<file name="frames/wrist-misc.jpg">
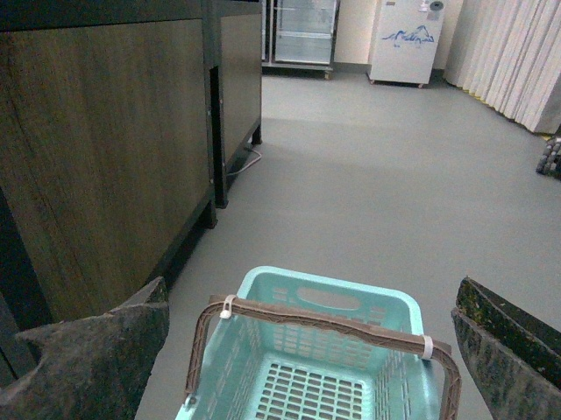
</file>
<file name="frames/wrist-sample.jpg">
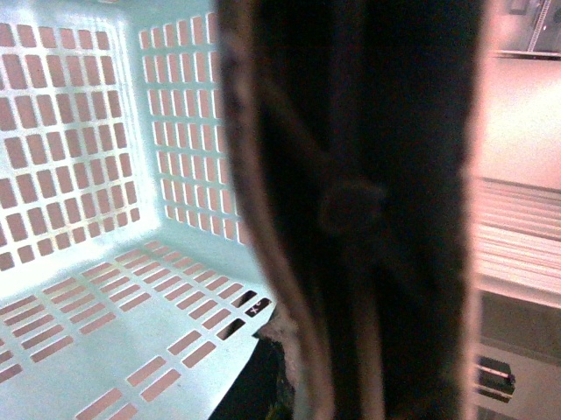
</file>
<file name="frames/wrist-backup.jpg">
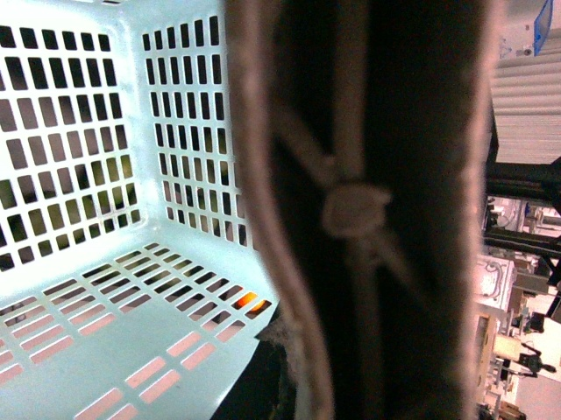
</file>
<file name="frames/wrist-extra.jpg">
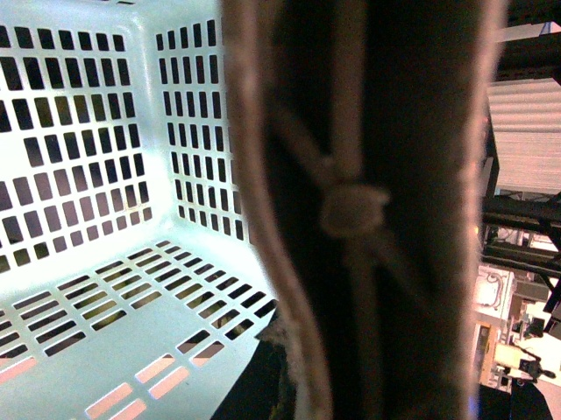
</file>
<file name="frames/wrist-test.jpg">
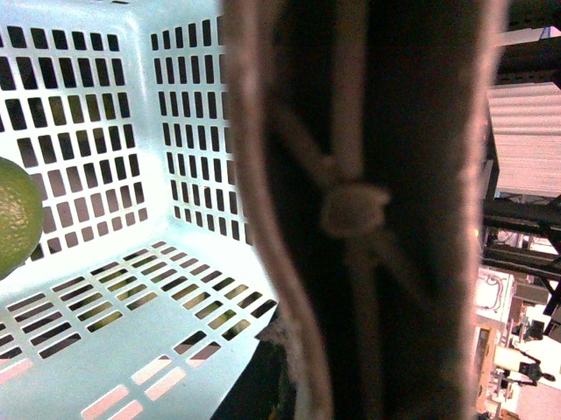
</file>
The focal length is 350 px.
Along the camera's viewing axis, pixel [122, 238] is 12.5 inches out.
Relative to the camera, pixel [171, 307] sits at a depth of 10.3 inches.
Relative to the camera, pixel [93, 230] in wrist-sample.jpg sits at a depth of 11.9 inches.
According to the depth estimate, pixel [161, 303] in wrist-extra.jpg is 10.3 inches from the camera.
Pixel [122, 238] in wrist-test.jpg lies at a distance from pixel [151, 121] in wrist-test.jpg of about 4.3 inches.
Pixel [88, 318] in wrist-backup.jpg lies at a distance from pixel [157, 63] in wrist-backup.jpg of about 8.1 inches.
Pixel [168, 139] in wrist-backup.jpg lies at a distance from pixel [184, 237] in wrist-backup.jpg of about 3.7 inches.
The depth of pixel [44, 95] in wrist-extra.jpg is 9.5 inches.
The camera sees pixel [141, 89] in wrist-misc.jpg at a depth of 23.6 inches.
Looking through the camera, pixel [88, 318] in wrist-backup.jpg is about 9.7 inches away.
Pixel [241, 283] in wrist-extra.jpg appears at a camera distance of 11.1 inches.
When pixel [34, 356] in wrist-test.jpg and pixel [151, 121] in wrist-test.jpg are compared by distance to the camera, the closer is pixel [34, 356] in wrist-test.jpg.
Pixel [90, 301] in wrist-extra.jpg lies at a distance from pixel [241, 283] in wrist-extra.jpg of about 4.4 inches.
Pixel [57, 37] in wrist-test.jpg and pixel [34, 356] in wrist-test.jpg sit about 8.4 inches from each other.
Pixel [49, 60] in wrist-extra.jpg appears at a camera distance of 9.4 inches.
